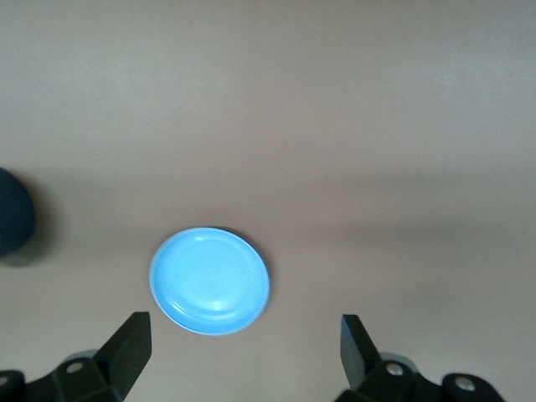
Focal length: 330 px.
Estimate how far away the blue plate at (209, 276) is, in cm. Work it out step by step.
Physical size ≈ 20.1 cm
Edges: (150, 281), (269, 281)
Size in pixels = 269 - 150 = 119 px
Distance = focal length × physical size / size in pixels = 330 × 20.1 / 119 = 55.7 cm
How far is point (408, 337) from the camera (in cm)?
57.3
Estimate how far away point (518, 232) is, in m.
0.522
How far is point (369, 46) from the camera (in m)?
0.465
